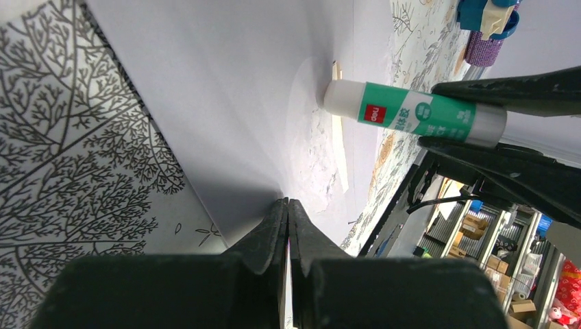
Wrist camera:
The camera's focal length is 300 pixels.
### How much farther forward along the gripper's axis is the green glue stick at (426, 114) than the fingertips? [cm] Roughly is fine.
2 cm

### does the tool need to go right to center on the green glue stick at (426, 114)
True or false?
True

